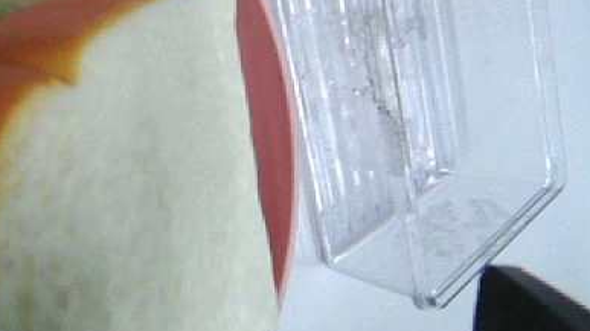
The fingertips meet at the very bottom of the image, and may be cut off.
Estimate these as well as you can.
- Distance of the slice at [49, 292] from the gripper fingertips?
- 1.5 inches.
